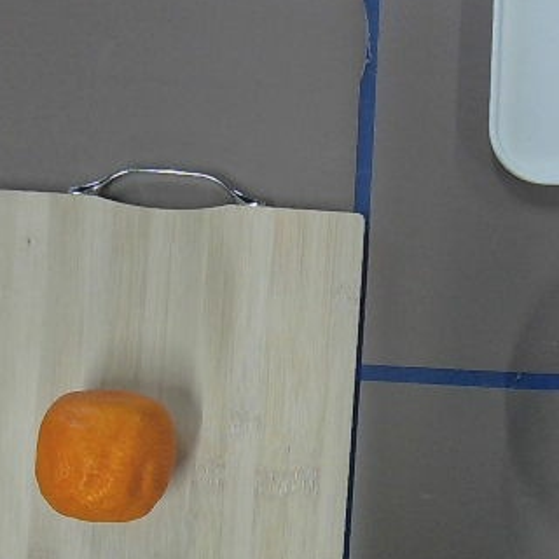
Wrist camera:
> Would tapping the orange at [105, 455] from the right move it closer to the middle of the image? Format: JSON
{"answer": "no"}
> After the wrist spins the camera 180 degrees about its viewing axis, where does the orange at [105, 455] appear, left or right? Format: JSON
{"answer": "right"}
